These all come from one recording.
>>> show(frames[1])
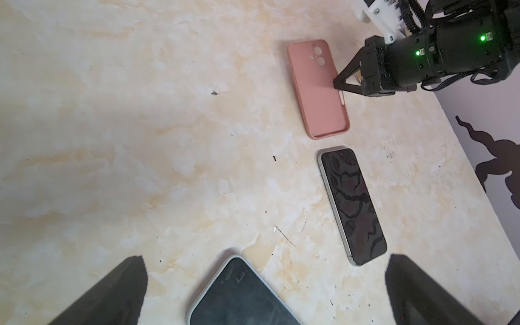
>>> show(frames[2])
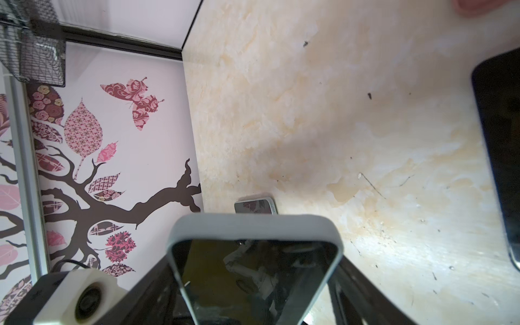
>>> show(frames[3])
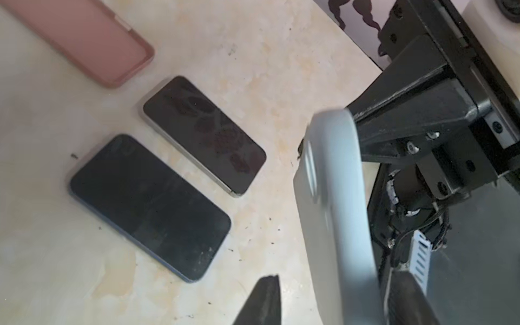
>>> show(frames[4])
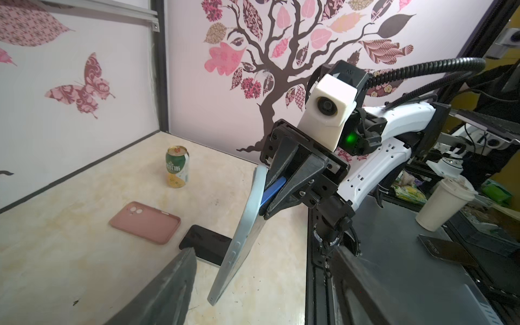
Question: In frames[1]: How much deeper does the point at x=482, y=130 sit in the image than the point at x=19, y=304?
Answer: 401 mm

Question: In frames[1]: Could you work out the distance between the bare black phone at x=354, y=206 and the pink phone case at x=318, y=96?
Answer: 167 mm

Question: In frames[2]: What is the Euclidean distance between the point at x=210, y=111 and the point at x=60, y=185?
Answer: 484 mm

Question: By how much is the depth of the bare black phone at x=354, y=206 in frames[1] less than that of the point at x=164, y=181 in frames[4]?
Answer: 223 mm

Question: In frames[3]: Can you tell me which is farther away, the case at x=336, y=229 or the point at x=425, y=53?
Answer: the point at x=425, y=53

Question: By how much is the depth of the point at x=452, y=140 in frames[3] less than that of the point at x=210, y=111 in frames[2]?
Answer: 357 mm

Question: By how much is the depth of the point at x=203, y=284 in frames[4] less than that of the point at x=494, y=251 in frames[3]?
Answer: 272 mm

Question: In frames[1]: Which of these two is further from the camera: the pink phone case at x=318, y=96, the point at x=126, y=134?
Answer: the pink phone case at x=318, y=96

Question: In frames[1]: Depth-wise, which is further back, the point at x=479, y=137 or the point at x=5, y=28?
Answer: the point at x=479, y=137

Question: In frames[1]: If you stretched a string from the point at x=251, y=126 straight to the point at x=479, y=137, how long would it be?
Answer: 616 mm

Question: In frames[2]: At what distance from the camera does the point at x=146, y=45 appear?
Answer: 677 mm

